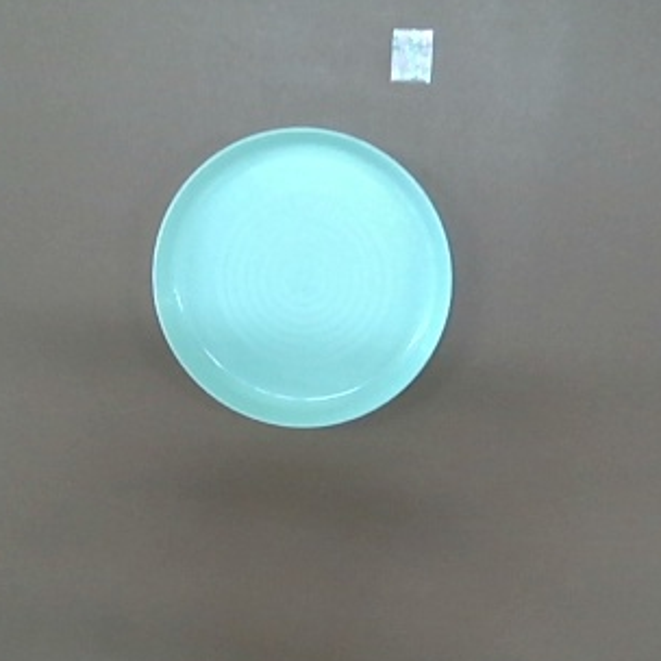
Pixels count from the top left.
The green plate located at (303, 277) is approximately 0.186 metres in width.
